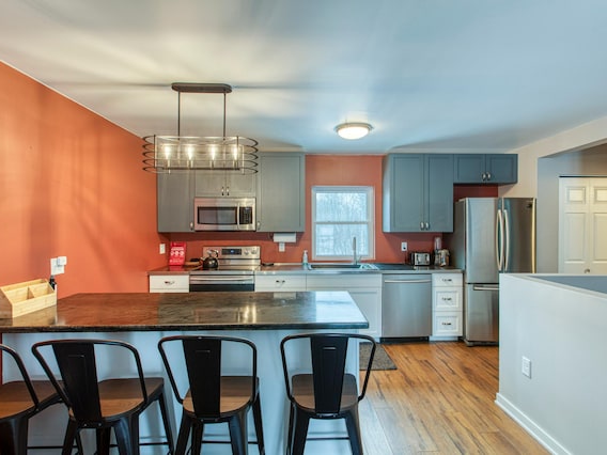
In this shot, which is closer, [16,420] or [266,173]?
[16,420]

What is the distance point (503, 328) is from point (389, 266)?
67.0 inches

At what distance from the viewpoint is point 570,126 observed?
118 inches

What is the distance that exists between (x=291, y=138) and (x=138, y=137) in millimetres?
1624

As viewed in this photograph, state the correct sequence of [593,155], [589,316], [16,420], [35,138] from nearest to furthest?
[16,420] → [589,316] → [35,138] → [593,155]

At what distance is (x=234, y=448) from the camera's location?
1432mm

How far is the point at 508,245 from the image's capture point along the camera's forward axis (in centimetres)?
353

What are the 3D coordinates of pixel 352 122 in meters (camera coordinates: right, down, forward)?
(0.45, -0.97, 2.92)

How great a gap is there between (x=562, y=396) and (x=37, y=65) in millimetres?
3731

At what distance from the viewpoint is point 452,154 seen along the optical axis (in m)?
3.95

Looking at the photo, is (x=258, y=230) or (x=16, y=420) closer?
(x=16, y=420)

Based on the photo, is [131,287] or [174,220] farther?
[174,220]

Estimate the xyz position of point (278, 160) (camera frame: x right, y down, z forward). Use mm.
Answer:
(-307, -828, 3973)

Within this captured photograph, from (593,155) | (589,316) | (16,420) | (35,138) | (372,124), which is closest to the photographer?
(16,420)

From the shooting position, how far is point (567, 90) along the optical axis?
2.19 m

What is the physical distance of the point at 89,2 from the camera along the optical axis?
1.42 metres

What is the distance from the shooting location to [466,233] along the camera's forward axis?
363 centimetres

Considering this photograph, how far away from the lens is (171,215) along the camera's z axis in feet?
13.1

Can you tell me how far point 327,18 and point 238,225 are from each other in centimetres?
280

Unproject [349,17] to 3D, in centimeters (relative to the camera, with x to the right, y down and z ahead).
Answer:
(22, -97, 147)

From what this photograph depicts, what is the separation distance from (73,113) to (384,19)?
7.75ft

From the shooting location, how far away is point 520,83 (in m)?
2.10

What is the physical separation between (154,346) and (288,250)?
256cm
